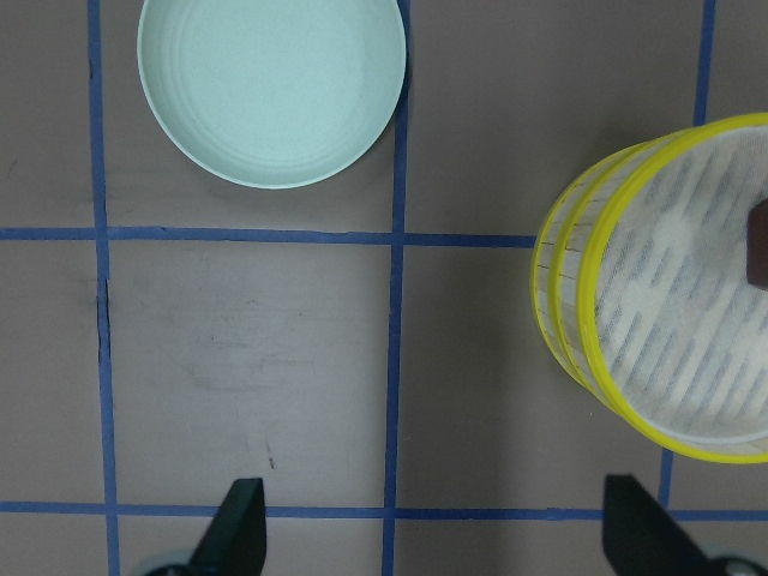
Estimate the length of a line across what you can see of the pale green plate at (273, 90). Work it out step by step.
Real size ≈ 19.0 cm
Edge pixels: (145, 94), (399, 94)
Size in pixels = 399 − 145 = 254 px
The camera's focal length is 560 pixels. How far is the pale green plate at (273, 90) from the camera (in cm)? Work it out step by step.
Depth = focal length × real size ÷ size in pixels = 560 × 19.0 ÷ 254 = 41.9 cm
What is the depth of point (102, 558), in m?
0.488
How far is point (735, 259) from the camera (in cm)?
37.7
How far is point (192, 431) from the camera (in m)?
0.475
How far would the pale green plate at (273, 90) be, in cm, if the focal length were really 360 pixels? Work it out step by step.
Depth = focal length × real size ÷ size in pixels = 360 × 19.0 ÷ 254 = 26.9 cm
